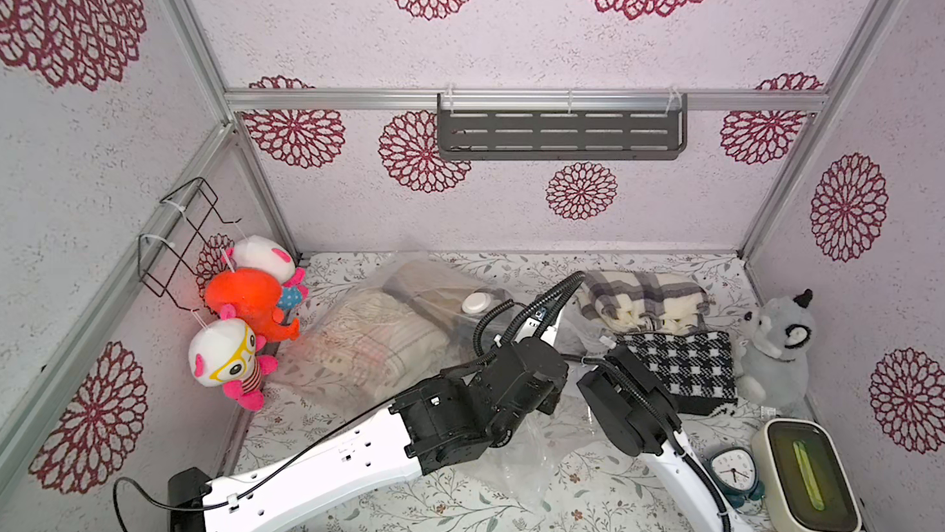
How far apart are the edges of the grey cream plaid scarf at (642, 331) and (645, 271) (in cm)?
15.2
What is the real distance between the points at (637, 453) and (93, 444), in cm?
74.9
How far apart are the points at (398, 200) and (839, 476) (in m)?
1.03
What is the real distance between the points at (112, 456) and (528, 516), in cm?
64.8
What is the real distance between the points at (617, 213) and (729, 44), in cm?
42.6
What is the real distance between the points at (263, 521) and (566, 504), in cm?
57.0
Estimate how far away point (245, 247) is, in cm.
95.4
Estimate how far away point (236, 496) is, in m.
0.41
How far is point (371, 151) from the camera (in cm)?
105.6
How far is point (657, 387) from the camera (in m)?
0.67
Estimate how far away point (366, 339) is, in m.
0.96
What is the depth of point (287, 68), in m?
0.91
